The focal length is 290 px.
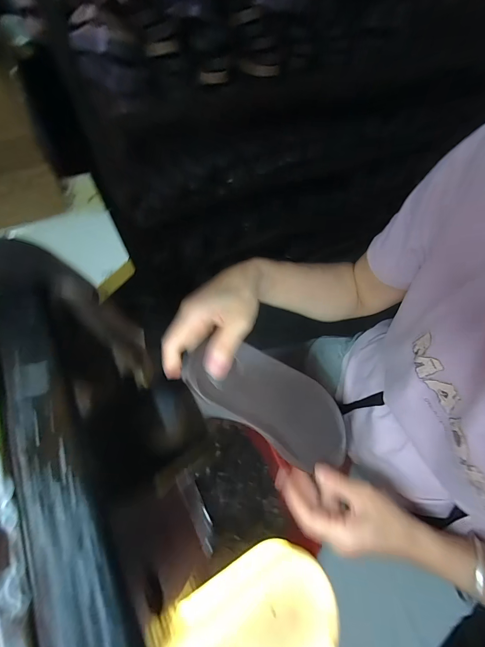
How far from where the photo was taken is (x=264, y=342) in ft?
2.082

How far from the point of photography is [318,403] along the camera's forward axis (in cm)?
36.2

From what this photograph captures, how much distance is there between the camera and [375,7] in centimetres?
60.4

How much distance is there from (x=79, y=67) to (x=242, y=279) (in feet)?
1.663

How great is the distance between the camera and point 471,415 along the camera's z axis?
0.251 m

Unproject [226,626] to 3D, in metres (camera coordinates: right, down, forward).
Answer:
(-0.004, 0.091, 0.096)

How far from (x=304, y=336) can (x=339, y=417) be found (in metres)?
0.284

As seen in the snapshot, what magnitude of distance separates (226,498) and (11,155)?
918 mm

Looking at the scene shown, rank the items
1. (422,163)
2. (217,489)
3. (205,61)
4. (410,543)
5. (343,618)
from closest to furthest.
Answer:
(410,543)
(343,618)
(205,61)
(217,489)
(422,163)

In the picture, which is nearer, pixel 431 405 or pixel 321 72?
pixel 431 405

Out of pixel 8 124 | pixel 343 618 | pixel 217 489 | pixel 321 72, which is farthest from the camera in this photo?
pixel 217 489

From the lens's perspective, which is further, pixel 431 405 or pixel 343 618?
pixel 343 618

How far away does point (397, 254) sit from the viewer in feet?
0.990

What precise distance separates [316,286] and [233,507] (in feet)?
2.381

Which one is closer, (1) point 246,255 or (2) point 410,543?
(2) point 410,543

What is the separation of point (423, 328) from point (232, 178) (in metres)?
0.607

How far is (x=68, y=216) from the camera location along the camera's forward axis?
53.9 centimetres

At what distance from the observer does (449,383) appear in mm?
273

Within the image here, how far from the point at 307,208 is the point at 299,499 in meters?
0.894

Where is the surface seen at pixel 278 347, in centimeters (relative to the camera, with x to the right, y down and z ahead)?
(8.0, 5.0, 64.0)

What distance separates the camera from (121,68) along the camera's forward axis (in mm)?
491

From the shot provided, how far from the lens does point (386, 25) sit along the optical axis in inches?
24.84

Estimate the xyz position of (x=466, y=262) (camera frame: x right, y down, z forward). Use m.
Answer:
(0.187, -0.052, 0.235)
